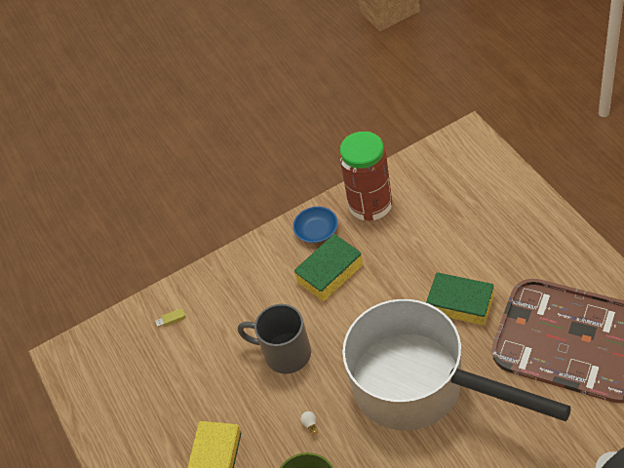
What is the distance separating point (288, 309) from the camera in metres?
1.534

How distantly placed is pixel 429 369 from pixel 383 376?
7.0 centimetres

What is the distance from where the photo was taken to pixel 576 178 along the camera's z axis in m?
2.515

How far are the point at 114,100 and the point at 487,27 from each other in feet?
3.628

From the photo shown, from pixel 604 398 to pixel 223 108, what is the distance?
1.664 metres

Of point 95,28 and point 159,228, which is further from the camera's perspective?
point 95,28

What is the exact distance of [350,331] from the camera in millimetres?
1474

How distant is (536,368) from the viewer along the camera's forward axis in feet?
4.901

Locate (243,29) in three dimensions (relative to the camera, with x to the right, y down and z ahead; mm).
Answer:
(-209, -620, 3042)

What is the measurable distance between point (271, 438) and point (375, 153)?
473 millimetres

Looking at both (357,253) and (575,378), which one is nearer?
(575,378)

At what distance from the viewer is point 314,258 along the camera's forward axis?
163.5 cm

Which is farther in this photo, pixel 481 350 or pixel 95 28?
pixel 95 28

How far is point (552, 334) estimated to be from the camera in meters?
1.523

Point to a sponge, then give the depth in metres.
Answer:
[329, 267], 1.620 metres

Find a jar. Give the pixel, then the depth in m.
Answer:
[366, 175], 1.610 m

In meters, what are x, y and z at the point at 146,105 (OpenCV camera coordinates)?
(-0.479, -0.371, 2.902)

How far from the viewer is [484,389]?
4.524ft

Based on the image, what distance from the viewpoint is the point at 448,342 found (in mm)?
1510
